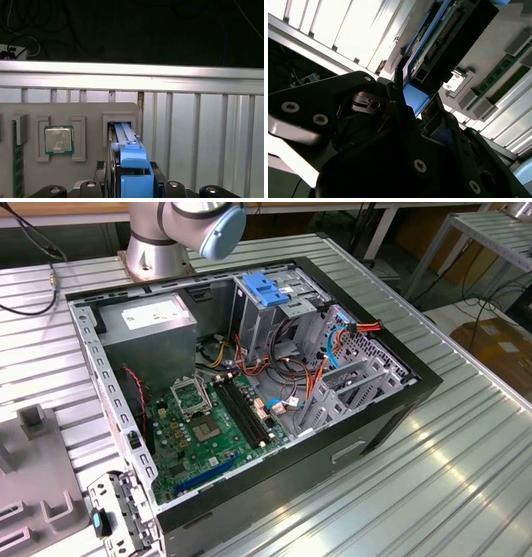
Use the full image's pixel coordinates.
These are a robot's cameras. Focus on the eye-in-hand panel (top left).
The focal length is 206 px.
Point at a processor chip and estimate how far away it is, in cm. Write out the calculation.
Position in the image: (58, 139)
Endpoints: (44, 140), (73, 139)
Size in pixels = √((73 − 44)² + (140 − 139)²) = 29 px
Physical size ≈ 3.6 cm
Depth = focal length × physical size / size in pixels = 206 × 3.6 / 29 = 25.6 cm
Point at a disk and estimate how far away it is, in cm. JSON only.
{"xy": [125, 138], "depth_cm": 18.1}
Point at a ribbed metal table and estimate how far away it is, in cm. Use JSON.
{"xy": [210, 134], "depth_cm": 29.0}
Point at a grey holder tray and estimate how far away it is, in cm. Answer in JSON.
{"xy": [91, 111], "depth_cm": 27.3}
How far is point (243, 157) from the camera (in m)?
0.293
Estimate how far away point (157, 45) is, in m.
1.120
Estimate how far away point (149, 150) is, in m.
0.287
